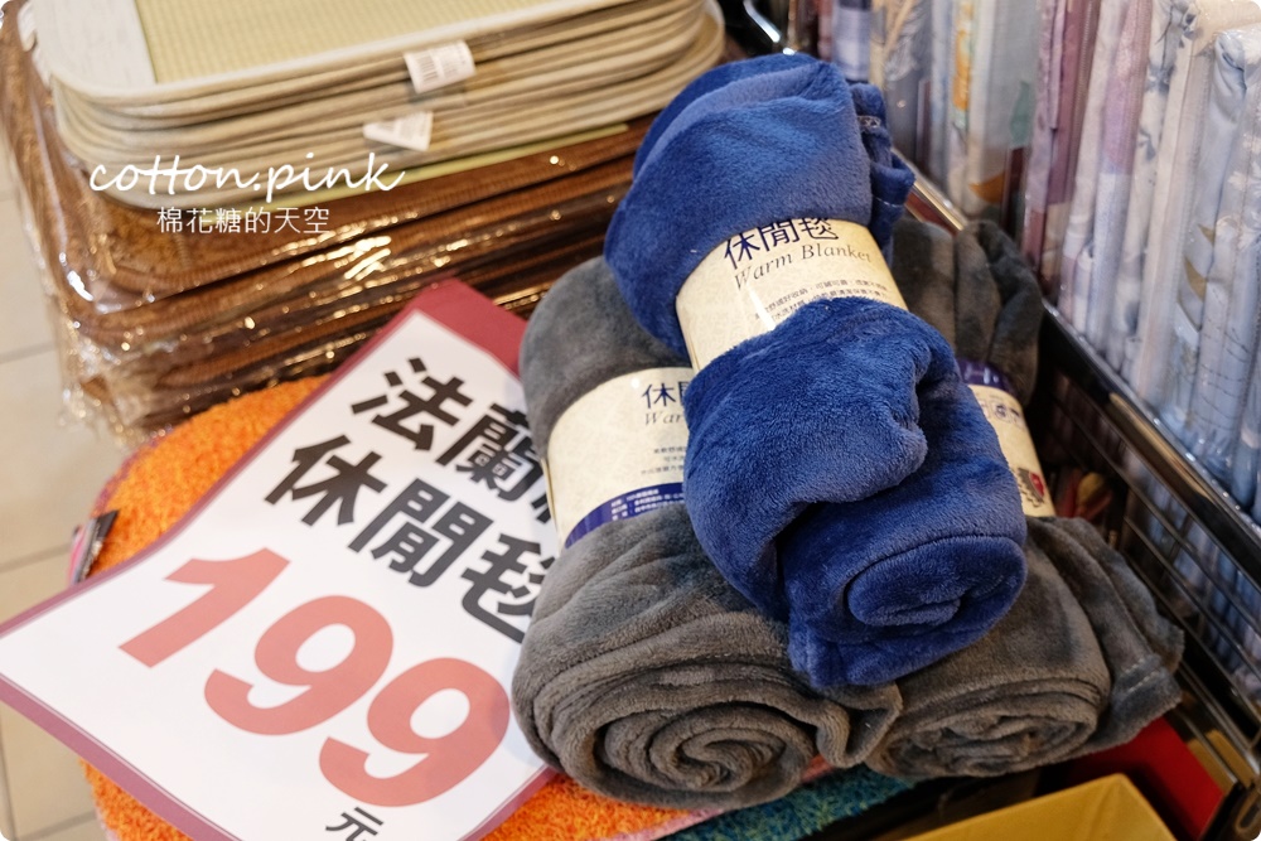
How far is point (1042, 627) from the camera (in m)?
0.694
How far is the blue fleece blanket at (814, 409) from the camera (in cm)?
65.2
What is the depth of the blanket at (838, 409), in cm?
65.2
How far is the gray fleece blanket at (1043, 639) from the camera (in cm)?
76.9
